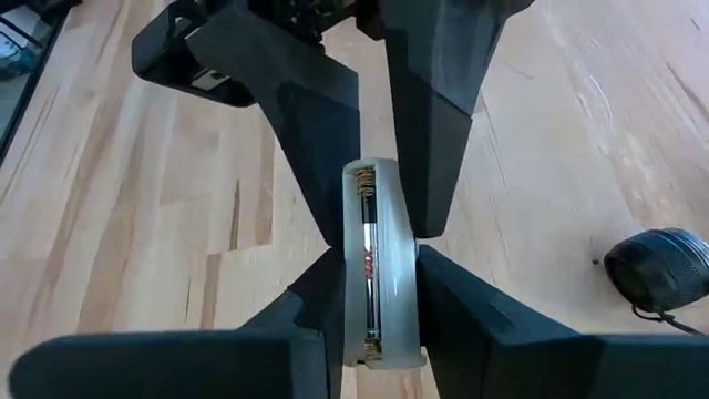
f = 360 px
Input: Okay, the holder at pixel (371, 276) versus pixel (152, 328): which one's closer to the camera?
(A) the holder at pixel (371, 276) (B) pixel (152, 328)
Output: (A)
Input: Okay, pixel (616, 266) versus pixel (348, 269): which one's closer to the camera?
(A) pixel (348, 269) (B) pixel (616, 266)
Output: (A)
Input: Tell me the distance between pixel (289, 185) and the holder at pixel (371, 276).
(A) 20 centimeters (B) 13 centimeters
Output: (B)
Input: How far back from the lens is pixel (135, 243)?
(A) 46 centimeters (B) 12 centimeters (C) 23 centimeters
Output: (C)
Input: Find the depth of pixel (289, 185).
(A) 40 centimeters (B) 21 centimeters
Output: (B)
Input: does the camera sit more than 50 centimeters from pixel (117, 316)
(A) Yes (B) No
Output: (B)
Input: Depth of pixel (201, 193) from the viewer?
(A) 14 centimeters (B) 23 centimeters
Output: (B)
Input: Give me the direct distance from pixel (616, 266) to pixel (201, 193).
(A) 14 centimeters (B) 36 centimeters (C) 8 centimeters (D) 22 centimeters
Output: (D)
